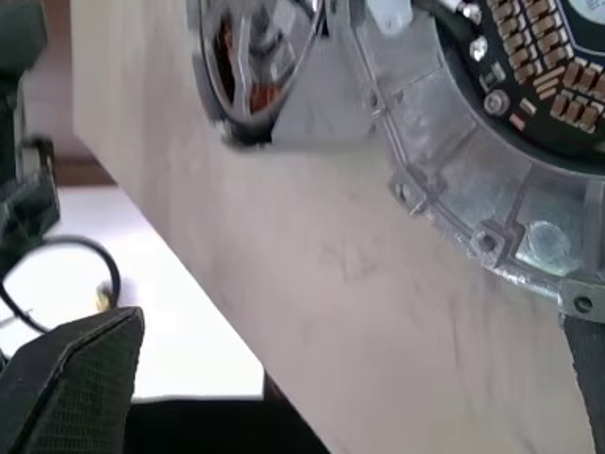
the surface at (107, 448) distance from viewpoint - 8 cm
the surface at (590, 244) distance from viewpoint - 10 cm
the surface at (10, 82) distance from viewpoint - 28 cm
the surface at (481, 112) distance from viewpoint - 11 cm
